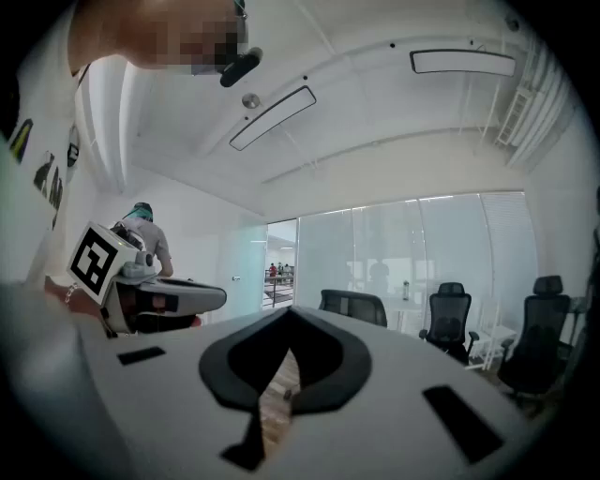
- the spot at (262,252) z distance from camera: 324.6 cm.
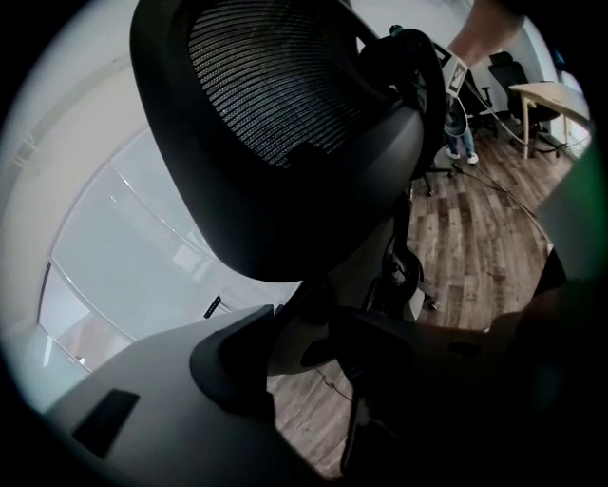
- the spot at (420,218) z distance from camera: 111.8 cm.
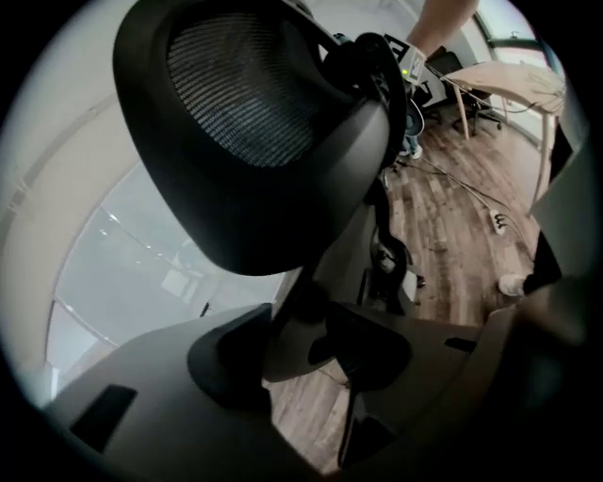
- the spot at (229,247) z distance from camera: 14.4 cm.
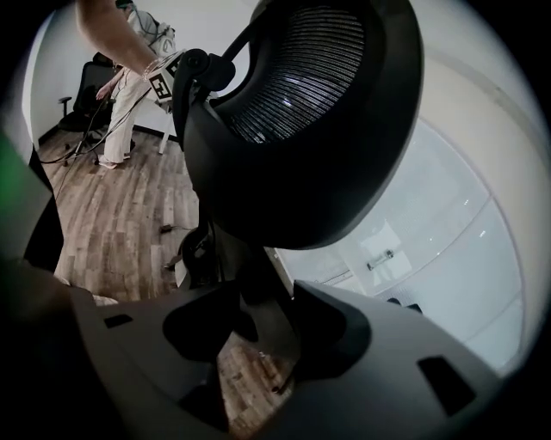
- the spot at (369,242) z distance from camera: 107.7 cm.
